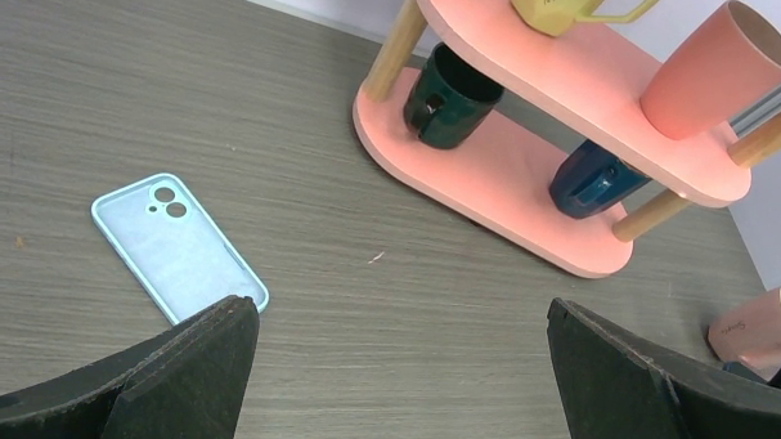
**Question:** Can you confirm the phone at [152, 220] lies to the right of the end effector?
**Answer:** No

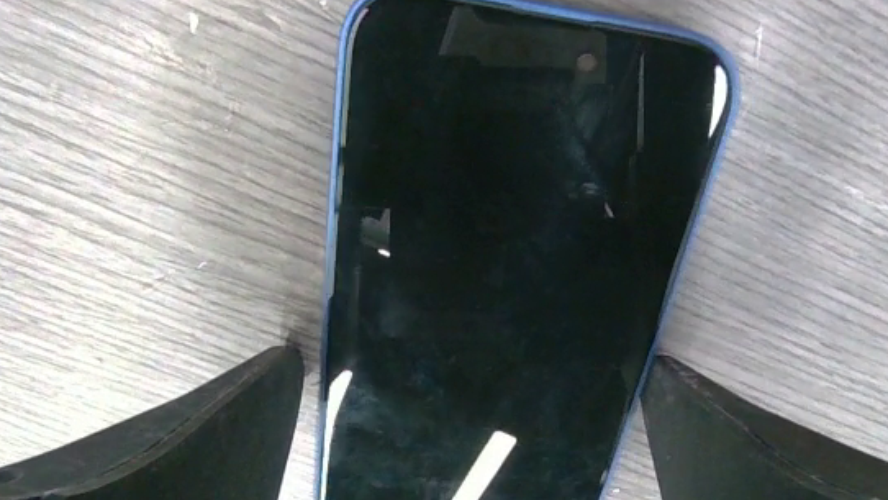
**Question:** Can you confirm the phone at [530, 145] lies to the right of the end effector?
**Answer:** Yes

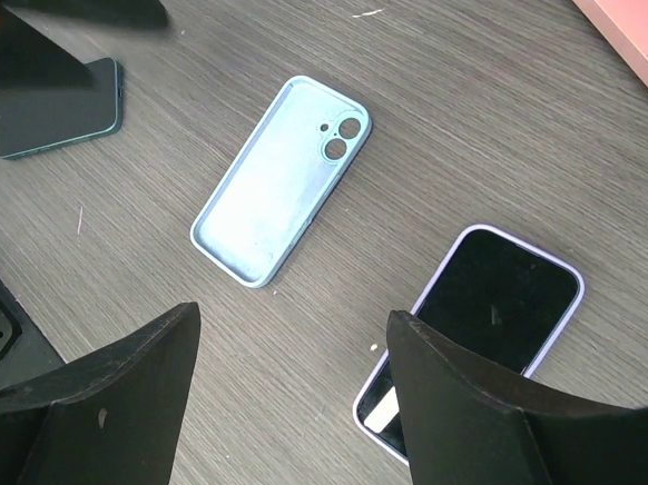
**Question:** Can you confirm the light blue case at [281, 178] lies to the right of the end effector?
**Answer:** No

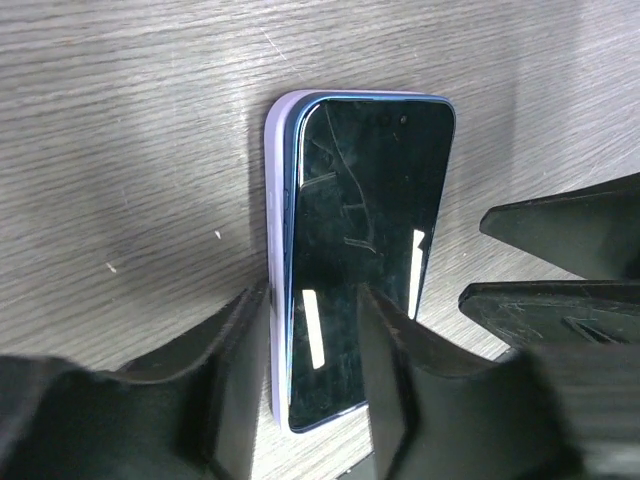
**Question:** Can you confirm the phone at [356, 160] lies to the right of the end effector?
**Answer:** Yes

